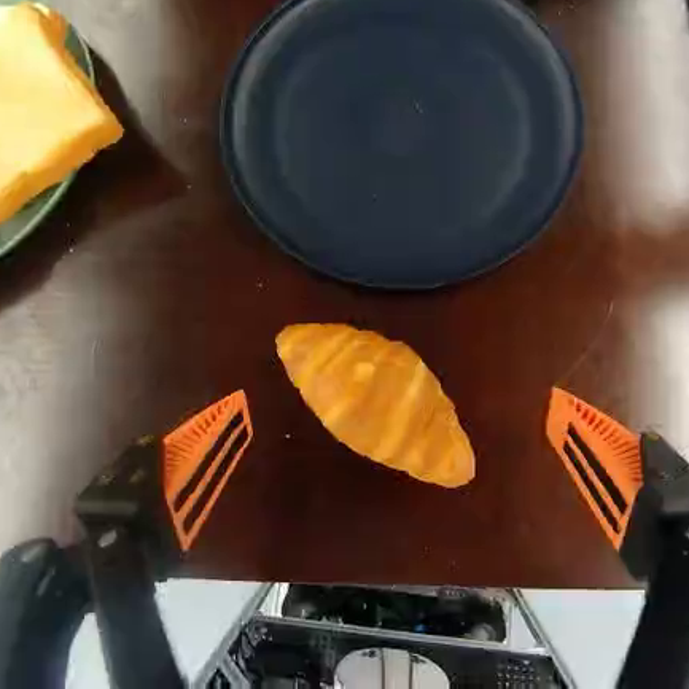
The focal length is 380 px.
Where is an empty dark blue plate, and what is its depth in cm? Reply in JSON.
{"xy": [401, 124], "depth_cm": 29.0}
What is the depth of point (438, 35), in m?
0.301
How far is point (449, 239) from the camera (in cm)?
27.1
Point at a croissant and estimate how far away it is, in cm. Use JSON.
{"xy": [377, 403], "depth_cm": 21.2}
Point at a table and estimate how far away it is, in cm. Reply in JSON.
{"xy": [193, 339], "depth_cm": 26.3}
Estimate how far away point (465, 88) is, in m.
0.295
